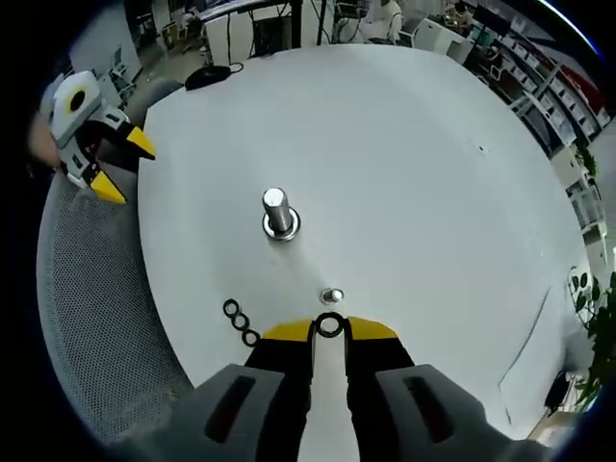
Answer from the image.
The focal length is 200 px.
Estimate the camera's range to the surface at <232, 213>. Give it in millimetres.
212mm
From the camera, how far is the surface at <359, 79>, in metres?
0.327m
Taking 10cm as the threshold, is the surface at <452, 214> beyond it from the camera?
yes
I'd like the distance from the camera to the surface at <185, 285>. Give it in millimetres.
181mm
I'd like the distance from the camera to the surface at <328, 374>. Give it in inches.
6.4in
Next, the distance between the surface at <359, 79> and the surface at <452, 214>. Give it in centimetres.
31.8cm
